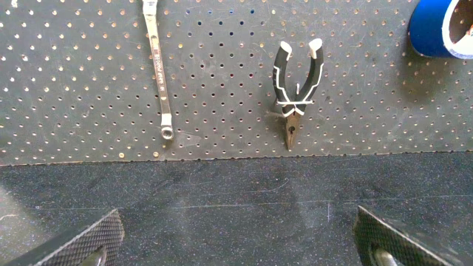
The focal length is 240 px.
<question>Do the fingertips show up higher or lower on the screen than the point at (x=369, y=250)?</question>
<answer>Higher.</answer>
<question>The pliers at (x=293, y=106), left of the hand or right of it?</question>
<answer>Right.</answer>
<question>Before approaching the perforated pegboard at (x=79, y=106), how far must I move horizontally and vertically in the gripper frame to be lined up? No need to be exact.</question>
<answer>Left: 23 centimetres / down: 4 centimetres.</answer>
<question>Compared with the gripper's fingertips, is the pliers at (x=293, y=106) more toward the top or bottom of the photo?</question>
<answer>Top.</answer>
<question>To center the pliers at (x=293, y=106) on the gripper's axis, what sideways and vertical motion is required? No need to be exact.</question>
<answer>Right: 7 centimetres / down: 3 centimetres.</answer>
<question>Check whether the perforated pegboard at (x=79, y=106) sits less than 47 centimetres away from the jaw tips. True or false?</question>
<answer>True.</answer>
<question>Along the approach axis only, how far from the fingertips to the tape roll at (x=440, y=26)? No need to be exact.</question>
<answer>Roughly 23 centimetres.</answer>
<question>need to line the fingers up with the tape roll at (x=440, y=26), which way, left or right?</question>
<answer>Right.</answer>
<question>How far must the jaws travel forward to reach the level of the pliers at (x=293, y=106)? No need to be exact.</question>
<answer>Roughly 23 centimetres.</answer>
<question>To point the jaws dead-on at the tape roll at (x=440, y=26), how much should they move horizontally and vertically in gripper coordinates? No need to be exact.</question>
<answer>Right: 22 centimetres / up: 6 centimetres.</answer>
